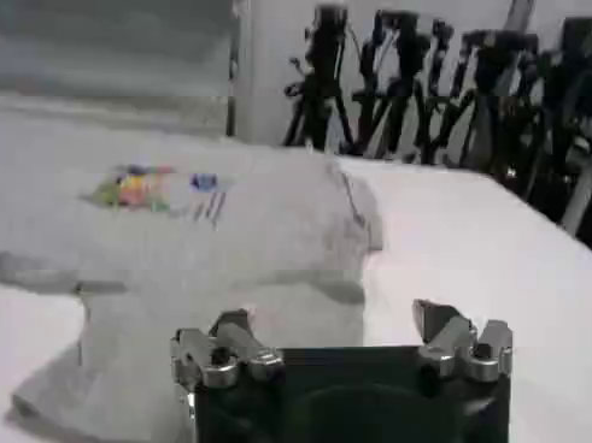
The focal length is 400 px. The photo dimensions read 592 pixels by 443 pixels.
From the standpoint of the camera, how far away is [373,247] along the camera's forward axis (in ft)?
1.317

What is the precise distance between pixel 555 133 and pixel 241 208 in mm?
1204

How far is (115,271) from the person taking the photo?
31.4 cm

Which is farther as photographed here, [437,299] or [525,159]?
[525,159]

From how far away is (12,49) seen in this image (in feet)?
4.194

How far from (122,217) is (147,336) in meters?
0.176

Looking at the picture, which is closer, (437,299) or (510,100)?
(437,299)

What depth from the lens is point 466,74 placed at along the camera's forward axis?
1.358m

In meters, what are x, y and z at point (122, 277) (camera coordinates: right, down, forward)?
(-0.129, 0.042, 0.309)

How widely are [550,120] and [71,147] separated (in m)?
1.344

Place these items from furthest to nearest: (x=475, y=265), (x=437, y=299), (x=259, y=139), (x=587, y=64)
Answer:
1. (x=259, y=139)
2. (x=587, y=64)
3. (x=475, y=265)
4. (x=437, y=299)

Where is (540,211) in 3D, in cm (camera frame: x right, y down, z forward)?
(85.0, -3.6, 131.5)

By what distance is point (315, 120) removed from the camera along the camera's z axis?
105.6 cm

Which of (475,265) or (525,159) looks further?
(525,159)

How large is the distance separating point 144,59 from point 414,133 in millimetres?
913

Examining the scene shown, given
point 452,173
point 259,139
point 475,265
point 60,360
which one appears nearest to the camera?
point 60,360

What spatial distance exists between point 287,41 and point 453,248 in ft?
4.235

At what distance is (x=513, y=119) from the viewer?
1.135 m

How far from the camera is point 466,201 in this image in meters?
0.567

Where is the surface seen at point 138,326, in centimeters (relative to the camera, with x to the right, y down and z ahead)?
(-10.1, 6.8, 26.5)

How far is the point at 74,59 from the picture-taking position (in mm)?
1298

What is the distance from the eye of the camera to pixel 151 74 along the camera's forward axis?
1.332 meters

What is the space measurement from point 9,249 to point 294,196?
0.930 feet
